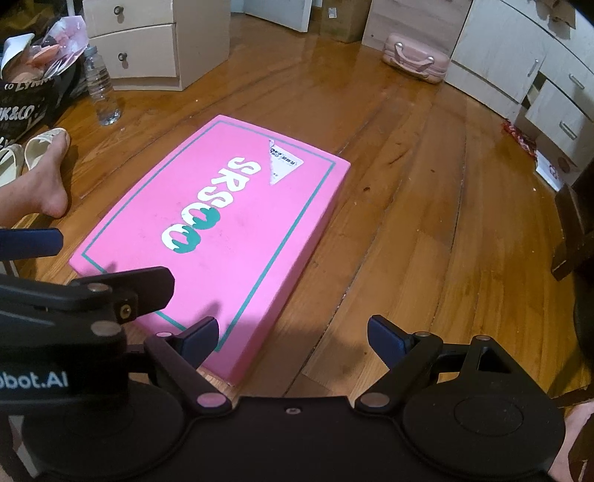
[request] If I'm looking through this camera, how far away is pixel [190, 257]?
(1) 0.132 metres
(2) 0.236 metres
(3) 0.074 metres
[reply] (2)
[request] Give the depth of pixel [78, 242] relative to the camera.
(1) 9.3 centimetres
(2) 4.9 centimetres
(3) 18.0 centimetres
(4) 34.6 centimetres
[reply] (4)
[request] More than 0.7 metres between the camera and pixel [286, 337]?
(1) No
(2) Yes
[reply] (1)
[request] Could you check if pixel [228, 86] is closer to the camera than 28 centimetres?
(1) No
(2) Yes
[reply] (1)
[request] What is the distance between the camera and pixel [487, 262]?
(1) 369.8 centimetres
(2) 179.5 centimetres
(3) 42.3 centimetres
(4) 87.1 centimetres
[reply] (3)
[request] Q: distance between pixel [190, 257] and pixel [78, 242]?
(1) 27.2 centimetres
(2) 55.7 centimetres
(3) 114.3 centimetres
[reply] (1)
